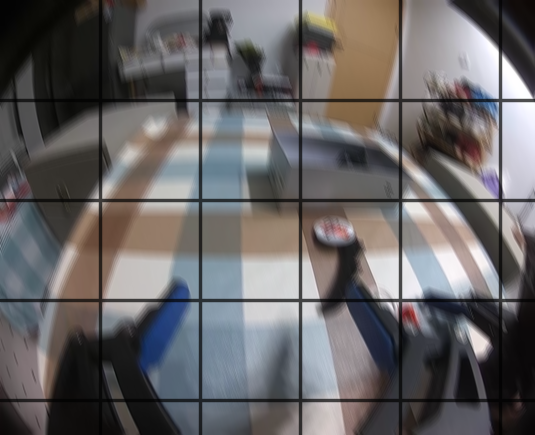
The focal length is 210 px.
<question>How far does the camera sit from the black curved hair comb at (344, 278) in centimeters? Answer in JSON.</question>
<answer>{"value_cm": 16.9}</answer>
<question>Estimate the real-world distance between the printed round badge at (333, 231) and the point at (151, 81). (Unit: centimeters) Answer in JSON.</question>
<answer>{"value_cm": 226.0}</answer>
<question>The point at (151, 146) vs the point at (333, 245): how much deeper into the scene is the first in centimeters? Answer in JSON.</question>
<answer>{"value_cm": 12.1}</answer>
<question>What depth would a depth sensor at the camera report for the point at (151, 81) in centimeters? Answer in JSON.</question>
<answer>{"value_cm": 140.9}</answer>
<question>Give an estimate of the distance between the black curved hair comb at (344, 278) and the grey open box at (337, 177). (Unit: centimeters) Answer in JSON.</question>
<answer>{"value_cm": 10.4}</answer>
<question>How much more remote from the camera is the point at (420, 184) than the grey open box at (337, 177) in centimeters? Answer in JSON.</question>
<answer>{"value_cm": 15.5}</answer>
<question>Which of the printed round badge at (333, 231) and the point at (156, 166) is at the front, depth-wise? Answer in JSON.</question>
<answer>{"value": "printed round badge at (333, 231)"}</answer>
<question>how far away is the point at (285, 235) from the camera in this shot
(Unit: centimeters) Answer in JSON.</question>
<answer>{"value_cm": 21.0}</answer>
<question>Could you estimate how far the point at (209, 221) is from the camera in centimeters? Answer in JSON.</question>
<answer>{"value_cm": 21.1}</answer>
